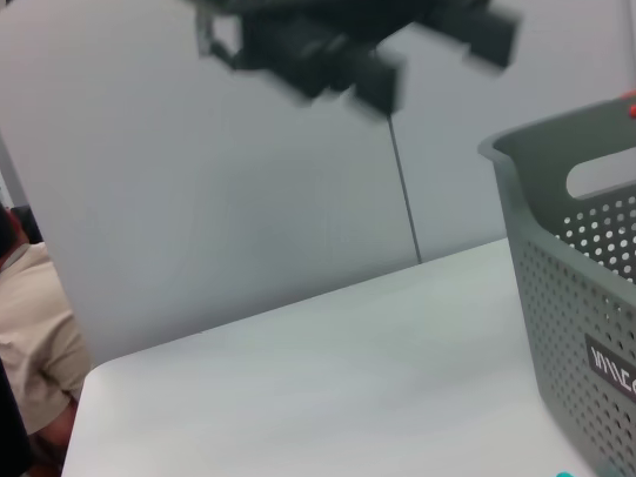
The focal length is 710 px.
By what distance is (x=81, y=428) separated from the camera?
637 millimetres

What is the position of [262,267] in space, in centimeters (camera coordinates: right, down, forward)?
(-6.1, 3.2, 78.7)

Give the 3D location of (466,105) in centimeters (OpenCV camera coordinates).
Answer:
(15.8, -14.3, 76.3)

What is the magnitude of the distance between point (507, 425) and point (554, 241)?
173mm

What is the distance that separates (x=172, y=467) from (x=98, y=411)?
146 mm

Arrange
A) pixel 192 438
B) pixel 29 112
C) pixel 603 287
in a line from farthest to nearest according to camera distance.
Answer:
1. pixel 29 112
2. pixel 192 438
3. pixel 603 287

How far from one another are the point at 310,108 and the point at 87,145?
0.228 metres

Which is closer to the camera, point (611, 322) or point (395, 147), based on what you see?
point (611, 322)

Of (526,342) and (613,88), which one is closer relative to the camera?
(526,342)

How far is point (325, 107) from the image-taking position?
2.429 ft

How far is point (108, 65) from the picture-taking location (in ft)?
2.289

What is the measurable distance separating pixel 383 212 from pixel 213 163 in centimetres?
19.4

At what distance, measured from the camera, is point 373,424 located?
533mm

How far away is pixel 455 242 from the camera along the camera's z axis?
2.673 ft

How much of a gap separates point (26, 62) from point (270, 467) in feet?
1.466

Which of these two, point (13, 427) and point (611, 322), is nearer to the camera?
point (611, 322)

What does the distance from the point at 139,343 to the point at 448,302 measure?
34.3cm

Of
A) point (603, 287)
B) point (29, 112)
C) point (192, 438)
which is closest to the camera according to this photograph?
point (603, 287)

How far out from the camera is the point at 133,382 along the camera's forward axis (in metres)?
0.698

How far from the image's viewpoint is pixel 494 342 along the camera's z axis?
1.977 feet

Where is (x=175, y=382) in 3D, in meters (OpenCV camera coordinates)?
(-0.135, 0.137, 0.676)

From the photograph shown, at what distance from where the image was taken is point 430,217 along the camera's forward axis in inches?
31.52

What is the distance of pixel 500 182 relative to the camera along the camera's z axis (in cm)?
43.6
